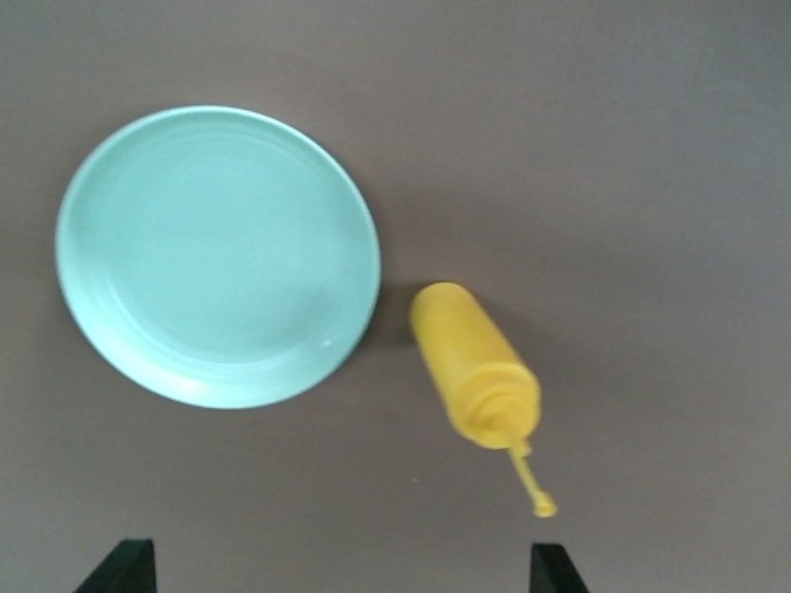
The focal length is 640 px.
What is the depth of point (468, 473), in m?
0.517
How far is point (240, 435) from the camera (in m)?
0.482
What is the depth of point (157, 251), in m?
0.415
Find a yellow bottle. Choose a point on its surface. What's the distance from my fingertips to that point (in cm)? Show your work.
Where the fingertips would meet: pixel (350, 557), depth ≈ 16.4 cm
Yellow bottle: pixel (474, 365), depth ≈ 33.1 cm
Ahead = object depth − fingertip depth = 33.1 − 16.4 = 16.7 cm
Right of the fingertips ≈ 5.3 cm
Down from the fingertips ≈ -3.9 cm
Straight-line distance = √(ahead² + right² + down²) = √(16.7² + 5.3² + (-3.9)²) = 17.9 cm
